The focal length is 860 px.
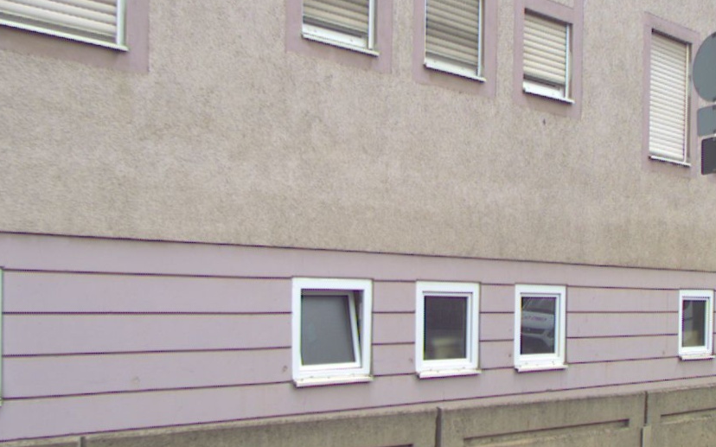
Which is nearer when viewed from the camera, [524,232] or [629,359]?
[524,232]

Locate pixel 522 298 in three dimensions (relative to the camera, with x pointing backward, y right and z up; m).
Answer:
(-8.11, 1.58, -0.69)

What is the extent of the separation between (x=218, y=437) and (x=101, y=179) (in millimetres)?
1860

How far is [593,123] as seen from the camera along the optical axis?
880cm

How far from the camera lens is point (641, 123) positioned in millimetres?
9324

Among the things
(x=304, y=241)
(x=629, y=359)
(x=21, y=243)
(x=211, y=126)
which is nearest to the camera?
(x=21, y=243)

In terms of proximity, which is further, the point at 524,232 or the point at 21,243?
the point at 524,232

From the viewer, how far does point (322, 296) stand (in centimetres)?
691

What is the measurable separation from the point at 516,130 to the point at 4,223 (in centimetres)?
462

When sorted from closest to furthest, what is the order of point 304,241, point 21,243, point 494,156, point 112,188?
1. point 21,243
2. point 112,188
3. point 304,241
4. point 494,156

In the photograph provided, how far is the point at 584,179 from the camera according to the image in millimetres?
8650

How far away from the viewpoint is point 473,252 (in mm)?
7722

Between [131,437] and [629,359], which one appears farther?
[629,359]

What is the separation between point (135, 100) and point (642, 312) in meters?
5.99

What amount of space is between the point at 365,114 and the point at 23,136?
2.66 meters

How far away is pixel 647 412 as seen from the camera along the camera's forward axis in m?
6.24

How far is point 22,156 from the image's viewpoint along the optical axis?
17.6 feet

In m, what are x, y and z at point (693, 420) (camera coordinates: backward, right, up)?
(-6.59, 2.66, -1.50)

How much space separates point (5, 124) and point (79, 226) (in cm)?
71

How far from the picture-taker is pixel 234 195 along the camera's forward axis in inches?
246

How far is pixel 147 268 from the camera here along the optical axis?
5.83m

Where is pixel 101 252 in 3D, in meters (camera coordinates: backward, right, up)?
(-5.63, -1.65, -0.19)

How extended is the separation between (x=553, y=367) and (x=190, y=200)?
4.13 meters
